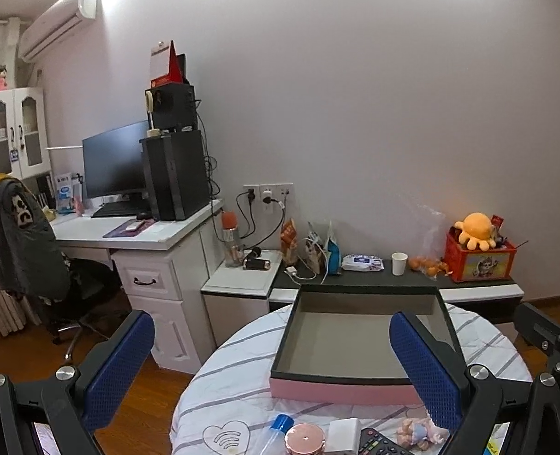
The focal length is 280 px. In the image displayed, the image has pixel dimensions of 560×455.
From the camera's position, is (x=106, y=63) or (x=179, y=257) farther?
(x=106, y=63)

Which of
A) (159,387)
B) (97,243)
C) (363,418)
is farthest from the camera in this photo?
(159,387)

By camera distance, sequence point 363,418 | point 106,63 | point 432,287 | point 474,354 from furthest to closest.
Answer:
1. point 106,63
2. point 432,287
3. point 474,354
4. point 363,418

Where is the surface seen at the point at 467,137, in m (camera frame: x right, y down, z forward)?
(0.882, -0.419, 1.069)

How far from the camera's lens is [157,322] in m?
1.10

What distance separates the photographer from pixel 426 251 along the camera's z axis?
1176 millimetres

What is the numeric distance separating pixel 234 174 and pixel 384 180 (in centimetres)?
72.0

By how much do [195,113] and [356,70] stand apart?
761mm

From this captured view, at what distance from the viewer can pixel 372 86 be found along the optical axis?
3.618ft

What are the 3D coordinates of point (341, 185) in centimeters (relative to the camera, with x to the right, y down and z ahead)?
(28.2, -19.3, 128.4)

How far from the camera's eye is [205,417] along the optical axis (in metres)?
0.32

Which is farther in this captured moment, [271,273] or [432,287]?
[271,273]

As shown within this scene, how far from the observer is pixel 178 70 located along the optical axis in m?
1.05

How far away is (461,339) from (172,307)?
99.3cm

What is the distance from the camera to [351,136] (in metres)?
1.20

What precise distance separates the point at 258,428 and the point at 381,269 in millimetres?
1072

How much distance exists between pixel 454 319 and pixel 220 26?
4.862ft

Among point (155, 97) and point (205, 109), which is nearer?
point (155, 97)

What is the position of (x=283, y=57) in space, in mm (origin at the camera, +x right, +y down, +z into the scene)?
(24, -774, 1134)

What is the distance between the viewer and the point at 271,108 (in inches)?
48.33

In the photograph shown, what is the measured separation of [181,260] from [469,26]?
1712mm

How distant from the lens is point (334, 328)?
0.50 meters

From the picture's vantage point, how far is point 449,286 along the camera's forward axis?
106.2cm
